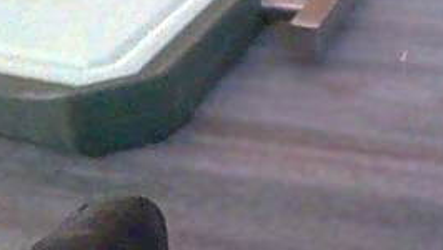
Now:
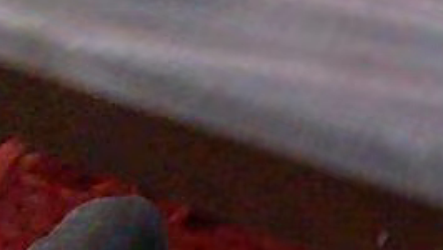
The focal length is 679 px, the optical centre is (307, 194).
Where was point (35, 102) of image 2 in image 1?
out of view
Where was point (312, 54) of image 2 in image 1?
out of view
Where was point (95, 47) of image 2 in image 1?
out of view
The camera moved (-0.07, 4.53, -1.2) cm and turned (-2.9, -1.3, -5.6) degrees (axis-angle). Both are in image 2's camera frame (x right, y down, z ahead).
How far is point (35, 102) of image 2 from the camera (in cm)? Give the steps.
In image 1: out of view, so can't triangulate
Estimated depth ~ 20.4 cm
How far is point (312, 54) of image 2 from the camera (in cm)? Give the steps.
In image 1: out of view, so can't triangulate
Estimated depth ~ 18.7 cm
